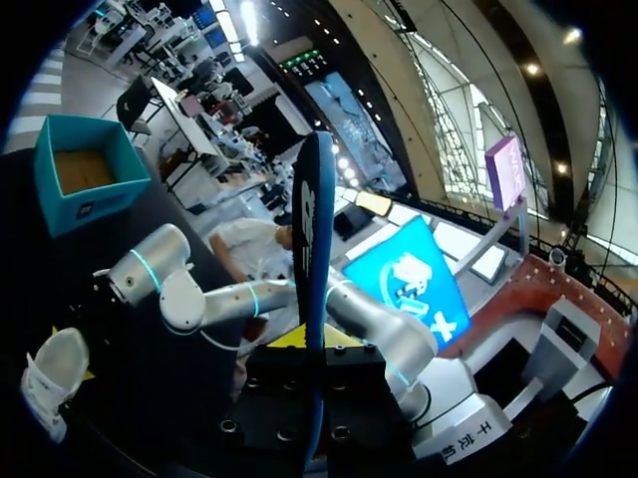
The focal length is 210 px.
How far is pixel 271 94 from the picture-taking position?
5.262 meters

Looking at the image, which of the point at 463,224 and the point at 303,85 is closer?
the point at 463,224

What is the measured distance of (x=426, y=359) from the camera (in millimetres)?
276

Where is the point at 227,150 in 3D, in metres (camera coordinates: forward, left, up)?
(2.935, 1.433, 1.494)

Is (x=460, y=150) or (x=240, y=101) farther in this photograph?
(x=240, y=101)

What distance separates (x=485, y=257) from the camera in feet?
7.157

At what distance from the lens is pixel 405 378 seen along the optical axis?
0.876 ft

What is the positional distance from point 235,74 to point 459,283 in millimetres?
7725

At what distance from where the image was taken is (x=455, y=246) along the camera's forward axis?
2715 millimetres

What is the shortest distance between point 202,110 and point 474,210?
527.3 centimetres

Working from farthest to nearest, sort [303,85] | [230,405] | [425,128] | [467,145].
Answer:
[303,85] → [425,128] → [467,145] → [230,405]

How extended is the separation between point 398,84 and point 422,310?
5.545 meters

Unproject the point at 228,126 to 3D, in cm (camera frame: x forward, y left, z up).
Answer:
(276.3, 140.1, 185.6)

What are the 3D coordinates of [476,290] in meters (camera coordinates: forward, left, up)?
(2.014, -1.955, -0.572)

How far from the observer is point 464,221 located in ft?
11.453

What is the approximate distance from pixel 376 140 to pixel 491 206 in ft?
12.494

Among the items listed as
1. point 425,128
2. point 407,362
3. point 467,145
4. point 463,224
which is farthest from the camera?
point 425,128

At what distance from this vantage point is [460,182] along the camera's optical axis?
4457 millimetres

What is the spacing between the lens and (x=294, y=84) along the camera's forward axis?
5088 millimetres

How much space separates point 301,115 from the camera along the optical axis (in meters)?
5.584

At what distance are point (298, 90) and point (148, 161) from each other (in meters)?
6.232

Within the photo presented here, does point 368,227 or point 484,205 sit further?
point 368,227

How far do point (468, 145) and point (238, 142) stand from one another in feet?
17.722
